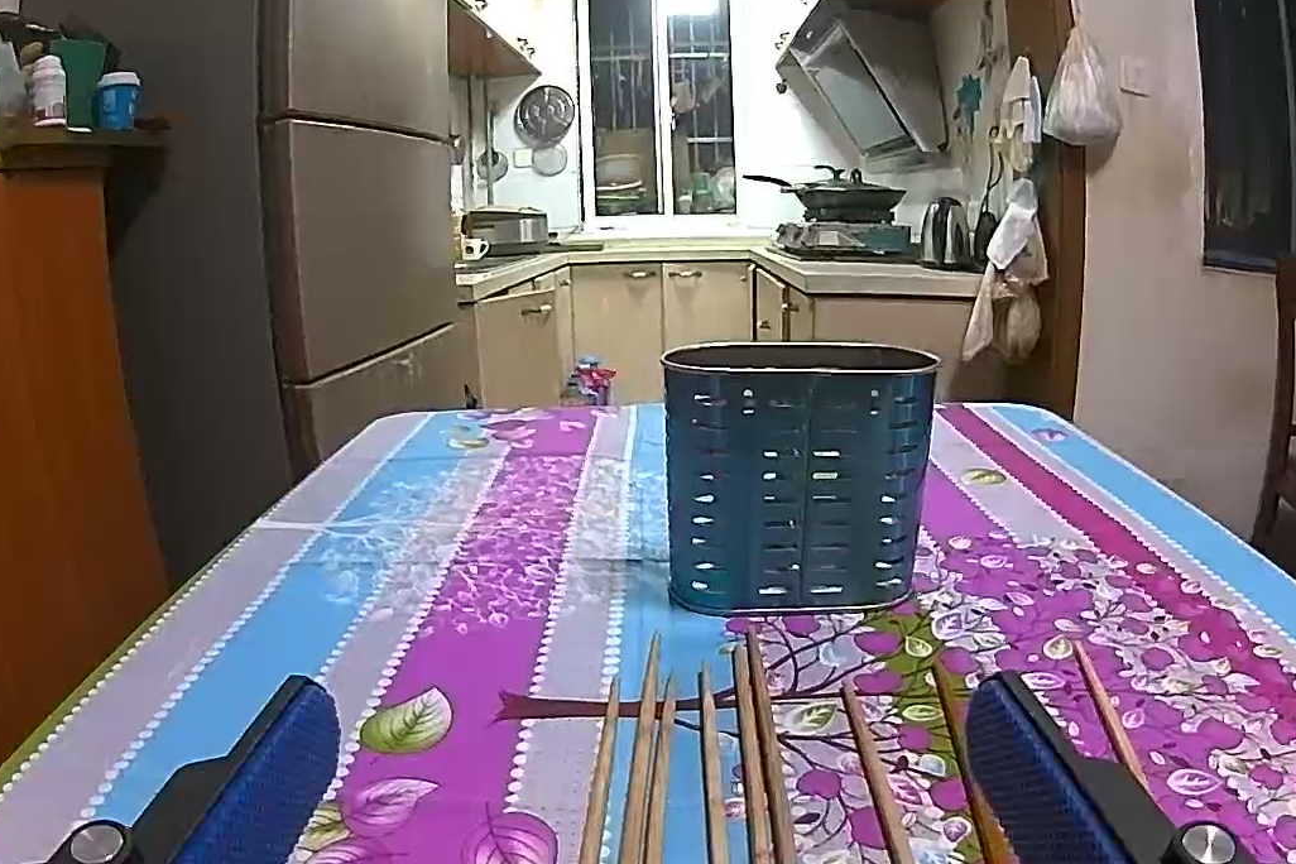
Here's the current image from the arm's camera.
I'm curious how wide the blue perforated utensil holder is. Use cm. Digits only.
14.3
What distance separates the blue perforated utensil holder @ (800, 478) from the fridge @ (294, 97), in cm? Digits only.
82.8
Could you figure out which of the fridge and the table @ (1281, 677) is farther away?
fridge
